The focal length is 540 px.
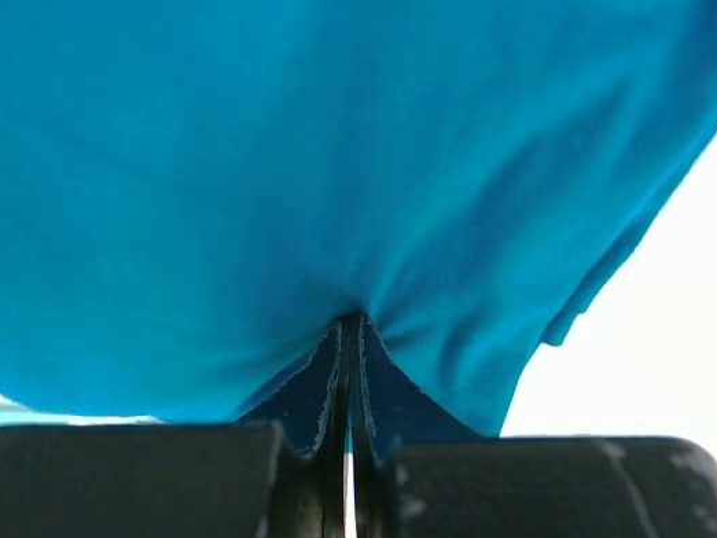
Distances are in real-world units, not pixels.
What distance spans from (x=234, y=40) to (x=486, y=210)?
0.242 feet

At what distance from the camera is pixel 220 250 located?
0.445 ft

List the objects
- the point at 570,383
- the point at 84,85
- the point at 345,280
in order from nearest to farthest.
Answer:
1. the point at 84,85
2. the point at 345,280
3. the point at 570,383

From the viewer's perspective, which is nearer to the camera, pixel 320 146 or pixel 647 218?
pixel 320 146

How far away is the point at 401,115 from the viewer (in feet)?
0.42

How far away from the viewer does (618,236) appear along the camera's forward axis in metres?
0.15

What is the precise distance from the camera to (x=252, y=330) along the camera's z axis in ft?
0.48

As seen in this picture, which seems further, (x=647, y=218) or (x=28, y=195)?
(x=647, y=218)

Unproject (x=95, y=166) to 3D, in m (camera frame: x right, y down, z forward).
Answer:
(-0.061, -0.024, 0.123)

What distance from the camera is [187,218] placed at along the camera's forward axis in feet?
0.43

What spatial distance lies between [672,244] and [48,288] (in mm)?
173

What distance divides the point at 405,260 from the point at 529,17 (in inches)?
2.54

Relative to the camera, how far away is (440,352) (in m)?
0.16

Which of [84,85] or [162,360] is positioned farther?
[162,360]

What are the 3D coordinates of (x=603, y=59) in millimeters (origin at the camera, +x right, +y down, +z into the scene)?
(58, -50, 126)

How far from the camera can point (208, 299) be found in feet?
0.46

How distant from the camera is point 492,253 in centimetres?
14.4

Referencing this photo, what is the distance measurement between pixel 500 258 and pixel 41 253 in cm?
11.7

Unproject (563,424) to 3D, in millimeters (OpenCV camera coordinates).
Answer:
(69, 52, 180)

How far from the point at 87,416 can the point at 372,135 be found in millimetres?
112

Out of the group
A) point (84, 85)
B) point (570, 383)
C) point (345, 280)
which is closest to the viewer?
point (84, 85)

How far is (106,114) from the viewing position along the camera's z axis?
11.9 cm

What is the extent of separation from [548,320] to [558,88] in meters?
0.07
